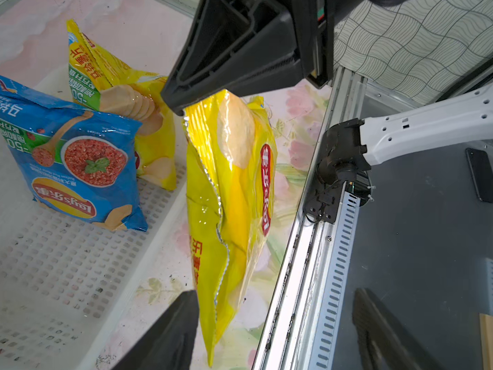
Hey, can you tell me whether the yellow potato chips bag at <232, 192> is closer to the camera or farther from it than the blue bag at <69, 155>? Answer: closer
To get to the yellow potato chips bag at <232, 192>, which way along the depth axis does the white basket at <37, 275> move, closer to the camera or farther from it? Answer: closer
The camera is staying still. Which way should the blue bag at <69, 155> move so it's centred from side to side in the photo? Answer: right
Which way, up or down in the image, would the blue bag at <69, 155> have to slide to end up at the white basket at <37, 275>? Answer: down
